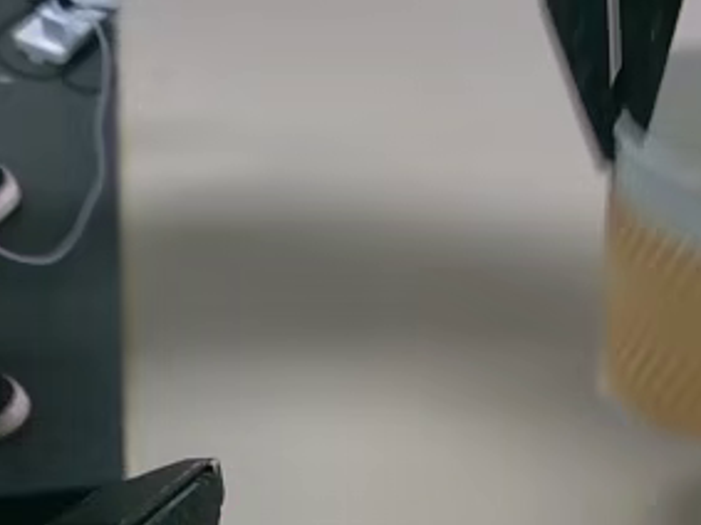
1. Need depth of the spot at pixel (348, 283) from the camera. Round it.
About 38 cm
2. Which is the more distant of the spot at pixel (679, 397) and the spot at pixel (256, 127)?
The spot at pixel (256, 127)
3. I'd like to know the distance between the spot at pixel (191, 382) and the spot at pixel (340, 256). Round it.
About 8 cm
4. Depth-wise, which is further back, the spot at pixel (189, 303) or the spot at pixel (622, 521)?
The spot at pixel (189, 303)
